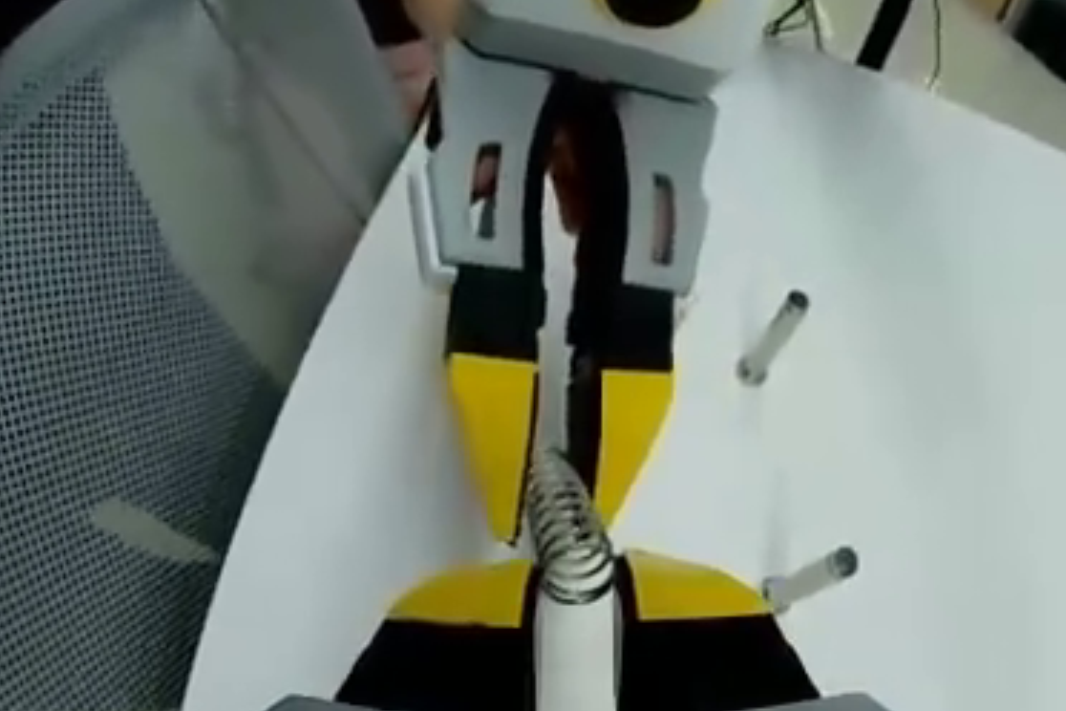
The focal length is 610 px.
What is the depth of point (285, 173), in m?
0.291
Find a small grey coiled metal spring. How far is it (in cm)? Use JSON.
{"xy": [574, 557], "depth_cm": 12.1}
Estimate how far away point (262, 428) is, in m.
0.268
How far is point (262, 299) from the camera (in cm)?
27.6
